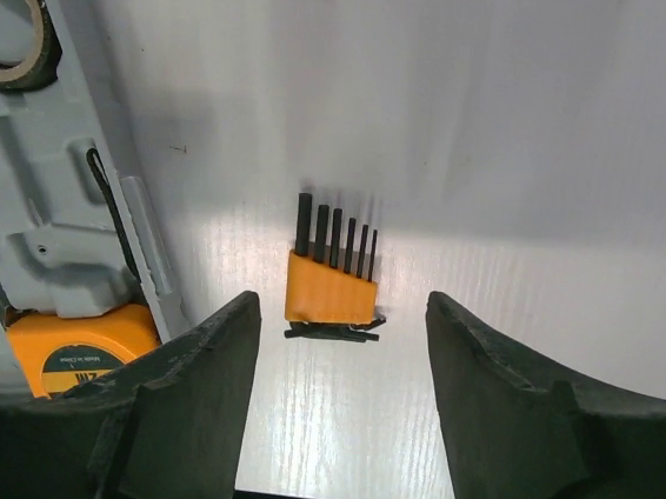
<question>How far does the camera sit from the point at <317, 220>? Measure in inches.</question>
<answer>Its depth is about 6.9in.</answer>
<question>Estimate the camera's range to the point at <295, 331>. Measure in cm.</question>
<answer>About 18.7cm from the camera.</answer>
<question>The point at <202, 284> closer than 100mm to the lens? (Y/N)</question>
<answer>N</answer>
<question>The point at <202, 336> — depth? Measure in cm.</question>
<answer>Around 10.3cm.</answer>
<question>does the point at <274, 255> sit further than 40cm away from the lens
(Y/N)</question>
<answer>N</answer>
